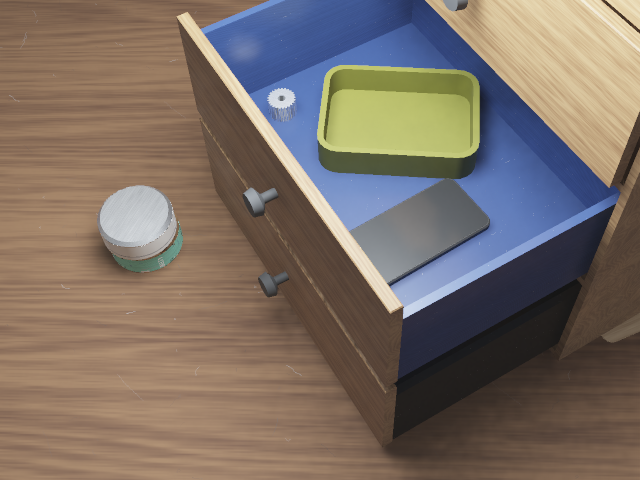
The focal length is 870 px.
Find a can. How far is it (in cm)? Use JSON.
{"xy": [137, 222], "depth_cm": 96.9}
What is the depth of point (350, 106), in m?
0.934
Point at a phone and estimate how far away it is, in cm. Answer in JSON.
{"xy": [420, 230], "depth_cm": 83.5}
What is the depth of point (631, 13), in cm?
59.4
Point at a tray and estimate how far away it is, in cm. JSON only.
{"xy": [399, 121], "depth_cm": 92.0}
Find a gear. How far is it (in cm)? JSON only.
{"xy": [282, 105], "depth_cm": 91.4}
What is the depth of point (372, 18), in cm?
96.7
